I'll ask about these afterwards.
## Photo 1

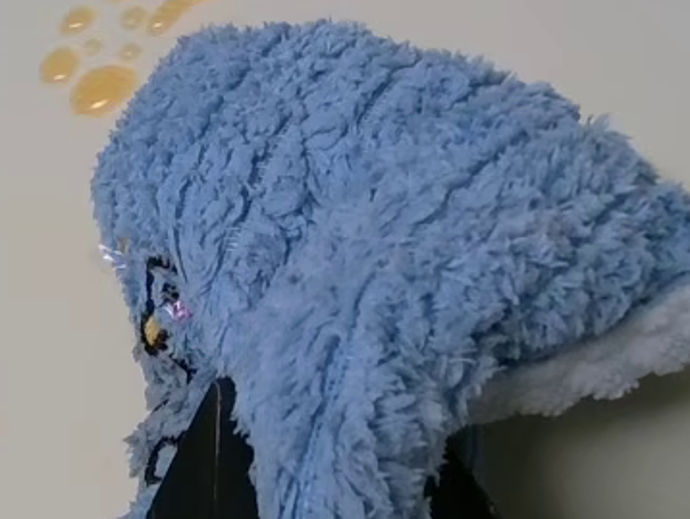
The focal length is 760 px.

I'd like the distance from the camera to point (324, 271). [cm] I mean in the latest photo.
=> Approximately 9.4 centimeters
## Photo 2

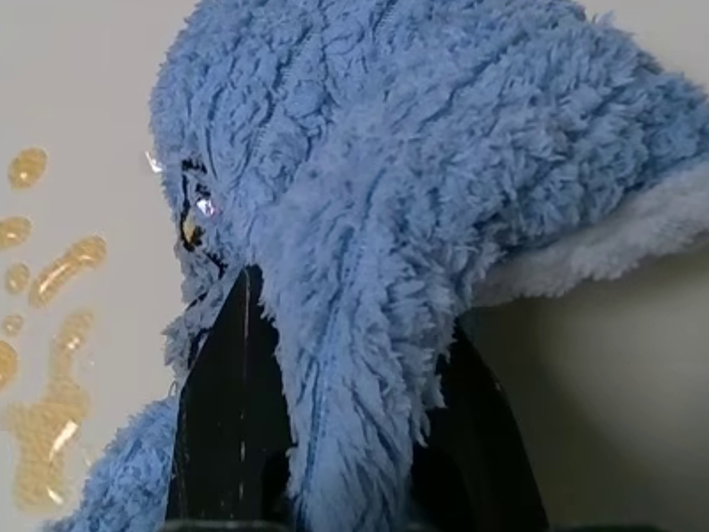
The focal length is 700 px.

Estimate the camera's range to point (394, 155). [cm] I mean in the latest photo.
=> Approximately 9.4 centimeters
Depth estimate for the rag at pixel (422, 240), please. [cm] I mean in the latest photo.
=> Approximately 9.0 centimeters
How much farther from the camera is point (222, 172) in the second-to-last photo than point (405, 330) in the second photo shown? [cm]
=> 2.3 centimeters
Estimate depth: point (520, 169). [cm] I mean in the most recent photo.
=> Approximately 9.5 centimeters
